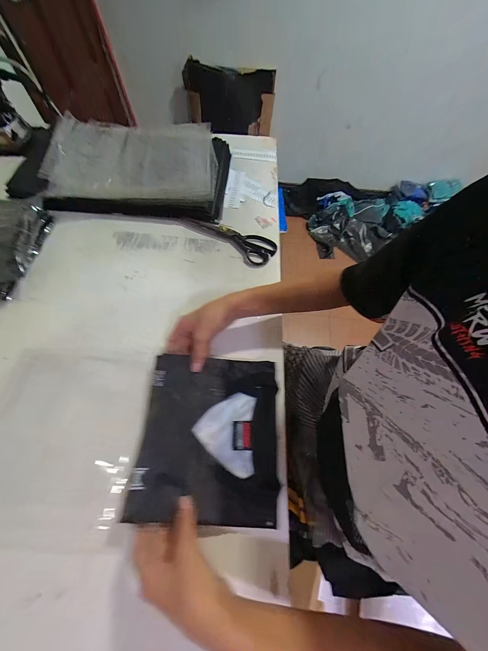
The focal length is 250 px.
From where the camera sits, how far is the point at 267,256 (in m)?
0.556

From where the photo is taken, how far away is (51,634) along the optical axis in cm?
29.0

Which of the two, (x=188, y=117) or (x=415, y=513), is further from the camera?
(x=188, y=117)

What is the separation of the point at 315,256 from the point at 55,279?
1.534 metres

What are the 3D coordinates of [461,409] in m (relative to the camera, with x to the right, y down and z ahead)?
(0.189, 0.073, 0.215)

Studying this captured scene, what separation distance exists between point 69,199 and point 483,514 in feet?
2.624

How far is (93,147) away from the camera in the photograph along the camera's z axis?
0.634 meters

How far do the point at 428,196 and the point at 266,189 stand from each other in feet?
5.503

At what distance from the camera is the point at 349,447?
330 millimetres

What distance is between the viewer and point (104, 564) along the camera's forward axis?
0.324 metres

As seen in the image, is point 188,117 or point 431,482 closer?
point 431,482

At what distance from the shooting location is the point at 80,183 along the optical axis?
55.7 cm

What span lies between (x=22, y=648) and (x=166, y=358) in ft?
1.190

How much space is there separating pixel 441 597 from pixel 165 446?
322mm

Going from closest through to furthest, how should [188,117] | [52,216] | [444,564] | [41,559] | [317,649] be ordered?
[444,564], [317,649], [41,559], [52,216], [188,117]

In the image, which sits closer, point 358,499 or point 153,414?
point 358,499

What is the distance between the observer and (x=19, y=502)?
0.348 m

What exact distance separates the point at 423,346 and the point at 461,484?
117 mm

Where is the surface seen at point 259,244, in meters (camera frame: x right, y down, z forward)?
(0.035, -0.184, 0.562)

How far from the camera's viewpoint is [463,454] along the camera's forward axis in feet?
0.679

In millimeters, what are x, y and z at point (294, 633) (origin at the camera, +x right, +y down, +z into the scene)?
(48, 292, 234)

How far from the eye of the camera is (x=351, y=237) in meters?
1.690

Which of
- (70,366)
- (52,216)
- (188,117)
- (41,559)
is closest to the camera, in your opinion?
(41,559)
